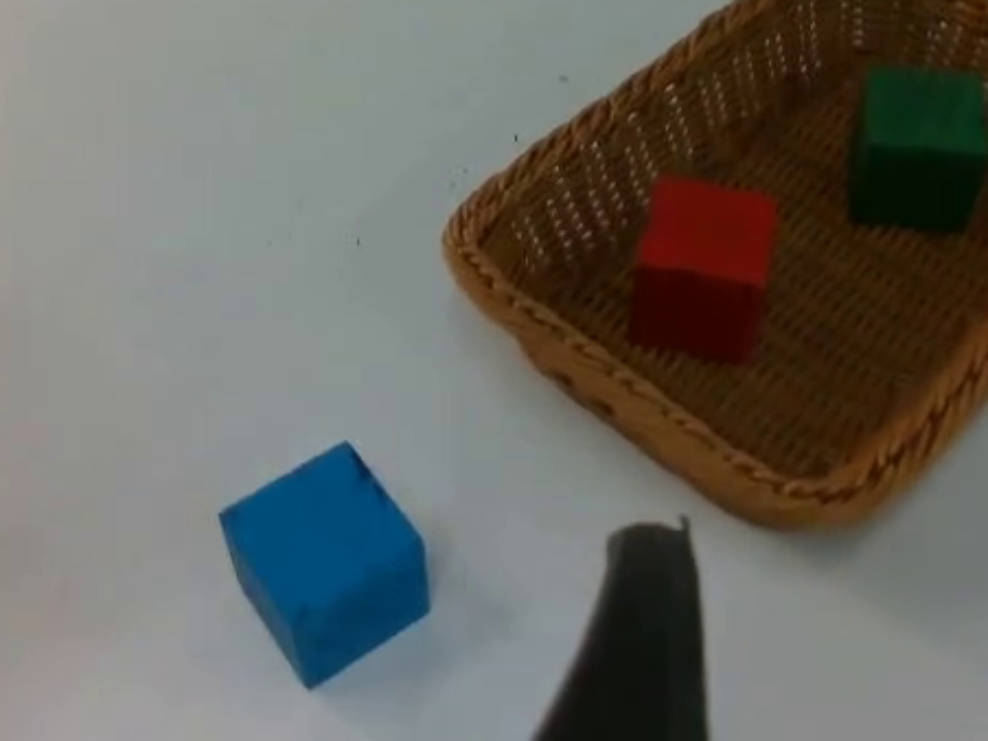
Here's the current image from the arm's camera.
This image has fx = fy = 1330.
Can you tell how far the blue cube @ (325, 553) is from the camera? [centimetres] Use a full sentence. The blue cube @ (325, 553) sits 42.9 centimetres from the camera.
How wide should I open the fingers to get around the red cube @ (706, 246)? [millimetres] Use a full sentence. The span of the red cube @ (706, 246) from edge to edge is 49 millimetres.
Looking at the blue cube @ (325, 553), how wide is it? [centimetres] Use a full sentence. For the blue cube @ (325, 553), the width is 5.7 centimetres.
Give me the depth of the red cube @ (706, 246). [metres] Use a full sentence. The range from the camera to the red cube @ (706, 246) is 0.505 metres.
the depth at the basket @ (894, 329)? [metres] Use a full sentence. The basket @ (894, 329) sits 0.545 metres from the camera.
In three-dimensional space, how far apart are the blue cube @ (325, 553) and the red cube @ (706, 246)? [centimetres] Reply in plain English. Straight-line distance, the blue cube @ (325, 553) to the red cube @ (706, 246): 18.0 centimetres.
